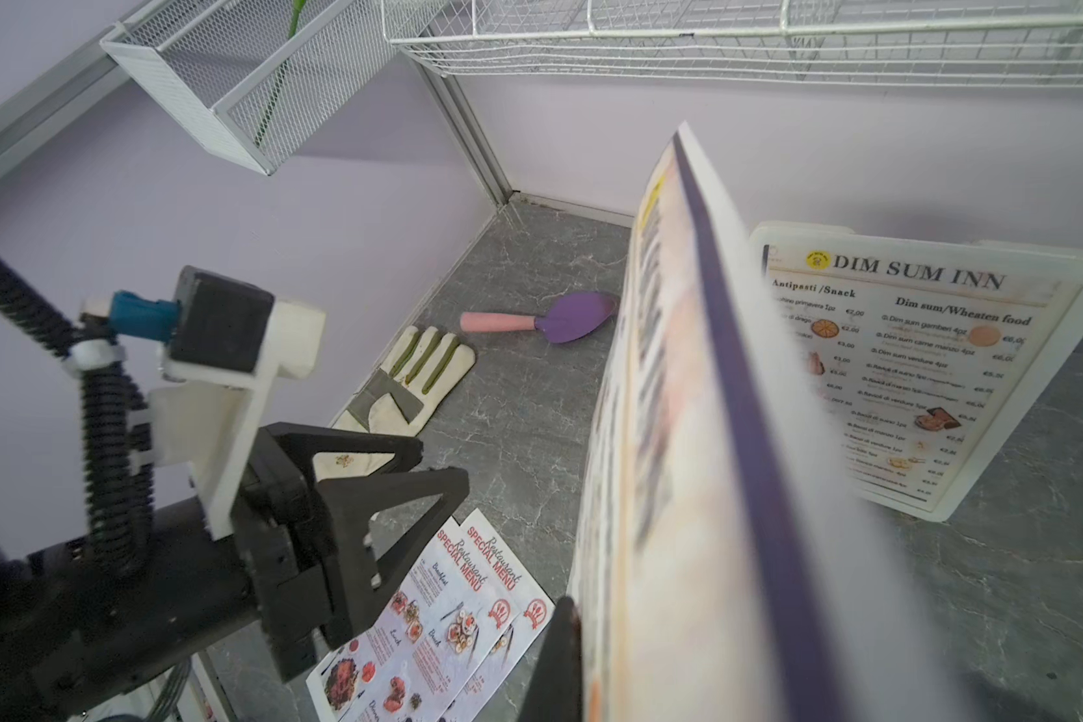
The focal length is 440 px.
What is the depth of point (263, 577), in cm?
15.8
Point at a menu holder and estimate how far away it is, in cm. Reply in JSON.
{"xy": [938, 334], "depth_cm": 25.6}
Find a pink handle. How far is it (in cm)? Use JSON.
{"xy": [474, 320], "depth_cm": 58.8}
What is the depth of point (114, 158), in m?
0.420
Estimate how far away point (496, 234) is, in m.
0.710
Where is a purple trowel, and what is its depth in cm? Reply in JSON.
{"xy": [578, 312], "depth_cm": 56.4}
